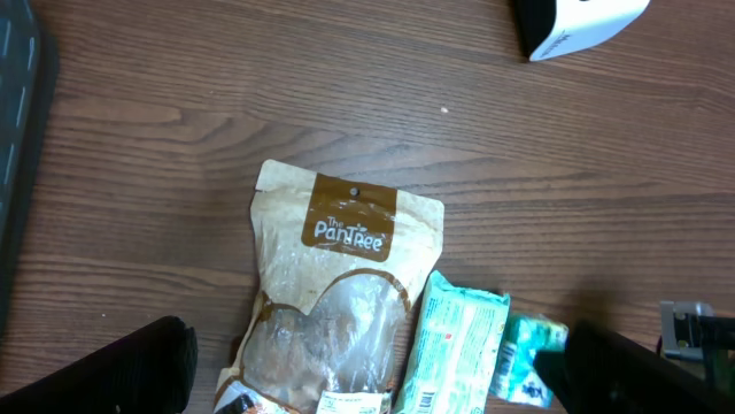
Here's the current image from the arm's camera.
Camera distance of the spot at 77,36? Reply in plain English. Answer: The estimated depth of the spot at 77,36 from the camera is 10.9 inches.
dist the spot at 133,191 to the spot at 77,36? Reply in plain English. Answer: Measured in 3D, the distance from the spot at 133,191 to the spot at 77,36 is 4.8 inches.
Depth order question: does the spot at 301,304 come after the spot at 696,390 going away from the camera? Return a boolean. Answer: true
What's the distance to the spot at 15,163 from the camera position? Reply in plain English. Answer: The spot at 15,163 sits 9.4 inches from the camera.
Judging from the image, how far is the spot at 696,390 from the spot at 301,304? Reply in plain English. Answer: The 3D distance between the spot at 696,390 and the spot at 301,304 comes to 9.5 inches.
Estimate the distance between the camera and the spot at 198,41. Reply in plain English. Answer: The camera depth at the spot at 198,41 is 11.5 inches.
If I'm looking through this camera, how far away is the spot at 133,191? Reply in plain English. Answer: The spot at 133,191 sits 11.2 inches from the camera.
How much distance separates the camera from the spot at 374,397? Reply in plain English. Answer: In camera coordinates, the spot at 374,397 has a depth of 11.4 inches.
